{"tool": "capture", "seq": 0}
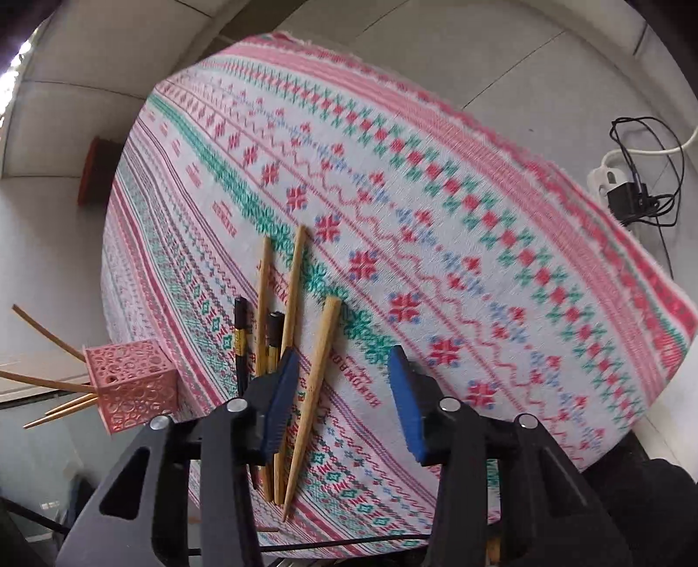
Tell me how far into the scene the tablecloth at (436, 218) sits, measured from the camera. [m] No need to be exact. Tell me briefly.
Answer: Depth: 0.11 meters.
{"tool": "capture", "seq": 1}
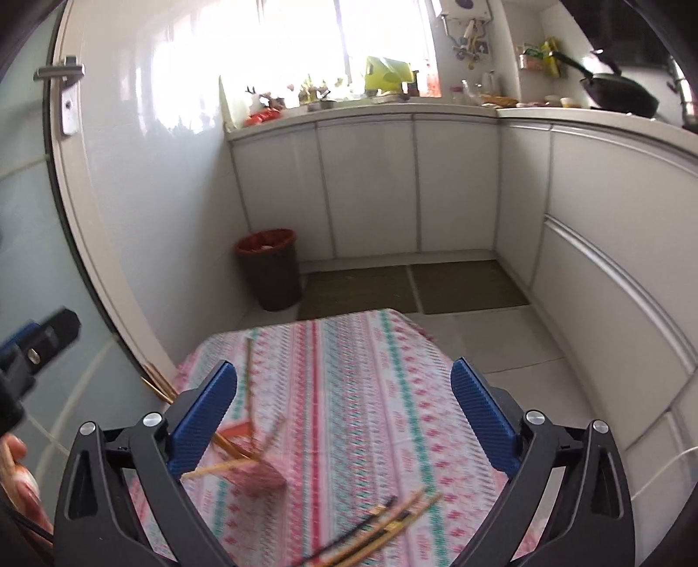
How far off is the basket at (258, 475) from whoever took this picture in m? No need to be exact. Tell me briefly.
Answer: 0.27 meters.
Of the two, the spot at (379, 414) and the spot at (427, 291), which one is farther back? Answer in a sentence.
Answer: The spot at (427, 291) is the more distant one.
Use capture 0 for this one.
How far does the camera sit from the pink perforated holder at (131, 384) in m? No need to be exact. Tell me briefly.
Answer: Looks like 0.19 meters.
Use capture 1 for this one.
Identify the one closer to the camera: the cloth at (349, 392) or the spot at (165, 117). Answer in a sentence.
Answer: The cloth at (349, 392) sits closer.
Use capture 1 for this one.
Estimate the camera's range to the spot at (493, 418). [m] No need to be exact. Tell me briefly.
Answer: 0.07 meters or so.
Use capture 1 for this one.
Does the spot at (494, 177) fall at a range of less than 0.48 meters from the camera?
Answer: no
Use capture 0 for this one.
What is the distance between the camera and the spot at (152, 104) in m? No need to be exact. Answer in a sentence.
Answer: The camera is 0.25 meters from the spot at (152, 104).
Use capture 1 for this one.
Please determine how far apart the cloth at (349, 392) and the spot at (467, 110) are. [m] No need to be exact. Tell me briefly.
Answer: 1.12 meters
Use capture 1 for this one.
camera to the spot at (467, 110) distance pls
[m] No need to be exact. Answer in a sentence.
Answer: The spot at (467, 110) sits about 0.84 meters away.
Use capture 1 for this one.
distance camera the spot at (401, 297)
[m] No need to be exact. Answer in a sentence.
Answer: That's 1.10 meters.
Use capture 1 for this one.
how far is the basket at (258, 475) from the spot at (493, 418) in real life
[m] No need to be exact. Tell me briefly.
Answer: Close to 0.32 meters.
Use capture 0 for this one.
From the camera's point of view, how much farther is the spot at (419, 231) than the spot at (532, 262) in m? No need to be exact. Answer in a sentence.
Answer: Depth difference is 0.02 meters.
